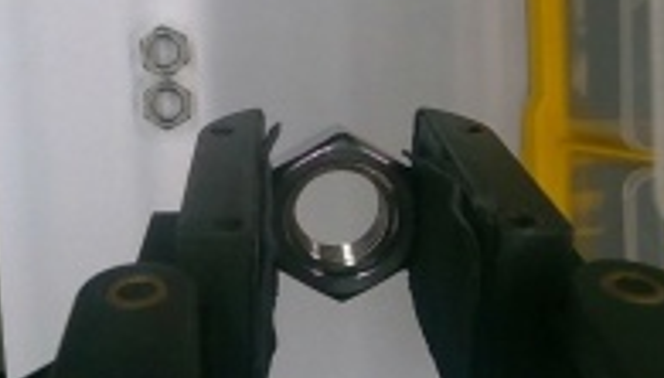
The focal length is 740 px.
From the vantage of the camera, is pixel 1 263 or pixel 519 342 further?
pixel 1 263

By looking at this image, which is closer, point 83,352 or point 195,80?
point 83,352

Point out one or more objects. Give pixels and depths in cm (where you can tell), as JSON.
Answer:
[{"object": "steel hex nut", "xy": [338, 223]}, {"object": "held nut", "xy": [342, 274], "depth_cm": 10.8}]

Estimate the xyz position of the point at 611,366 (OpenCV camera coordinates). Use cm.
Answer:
(2.3, 1.5, 6.5)

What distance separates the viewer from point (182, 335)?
2.56 inches

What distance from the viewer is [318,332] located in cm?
36.3

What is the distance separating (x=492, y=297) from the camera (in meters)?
0.079

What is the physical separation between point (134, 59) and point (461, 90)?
156 mm

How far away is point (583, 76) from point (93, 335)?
0.995ft

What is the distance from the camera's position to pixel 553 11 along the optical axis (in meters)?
0.340

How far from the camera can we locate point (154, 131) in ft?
1.097

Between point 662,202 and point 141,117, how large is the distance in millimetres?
215

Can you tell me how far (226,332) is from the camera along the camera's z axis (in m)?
0.078

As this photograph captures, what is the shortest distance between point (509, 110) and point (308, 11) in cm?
11.0

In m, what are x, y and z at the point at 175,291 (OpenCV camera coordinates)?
(-0.015, 0.010, 0.071)

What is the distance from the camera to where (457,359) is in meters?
0.087

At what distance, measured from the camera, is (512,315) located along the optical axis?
0.079 metres

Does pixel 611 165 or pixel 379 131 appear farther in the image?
pixel 379 131
